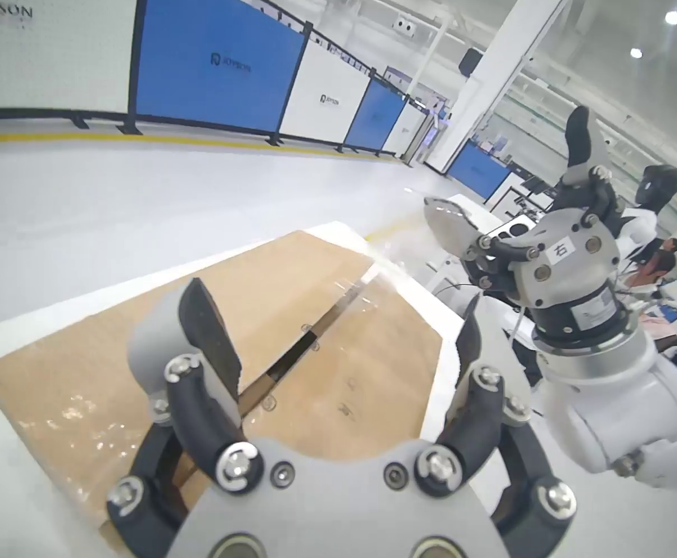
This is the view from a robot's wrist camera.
Input: At what distance from the camera does point [307, 147] appear?
Output: 350cm
Input: I need the depth offset of point [192, 121] relative to point [323, 261], please.
Output: 188cm
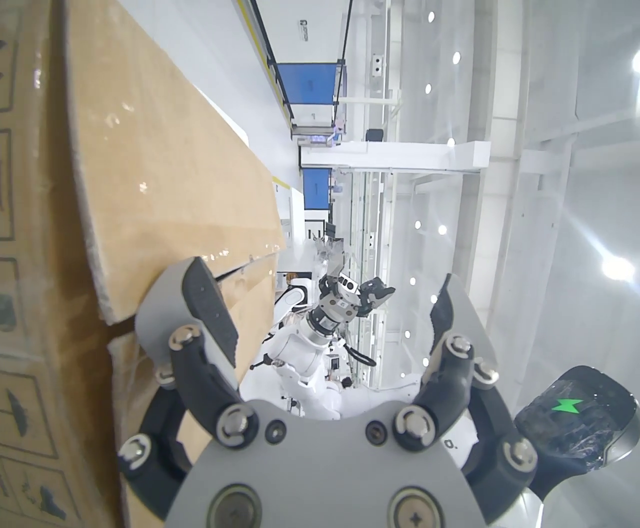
Input: At what distance from the camera does point [409, 334] appear?
Output: 930cm
Input: I need the depth offset of point [269, 129] relative to point [202, 7], please.
Output: 218cm
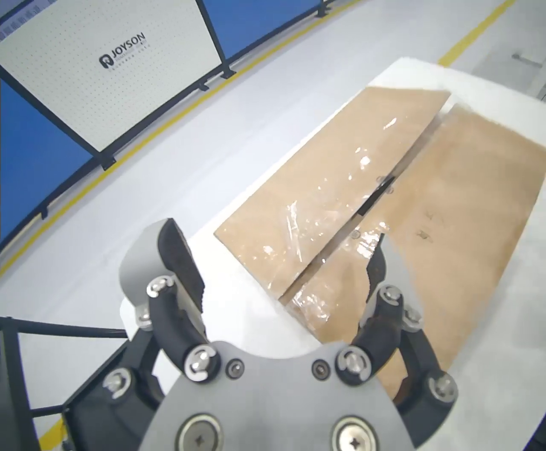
Input: At what distance from the camera does point [201, 71] appear?
Output: 190cm
Input: I need the depth offset of point [435, 32] relative to point [322, 320], please.
Output: 155cm
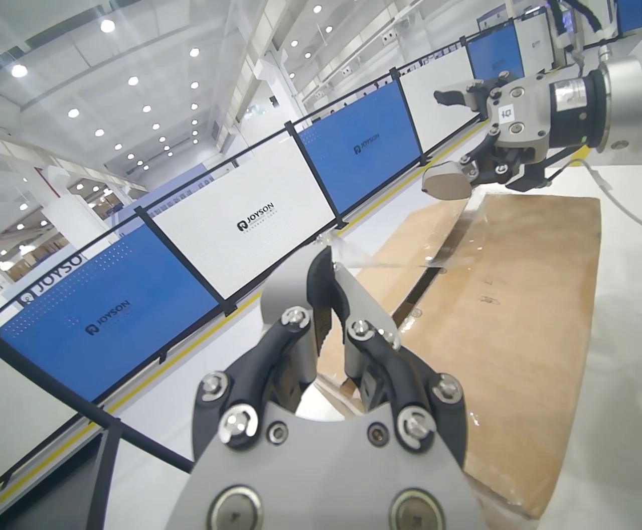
Input: At what distance from the camera does point [116, 383] appear?
Output: 192cm
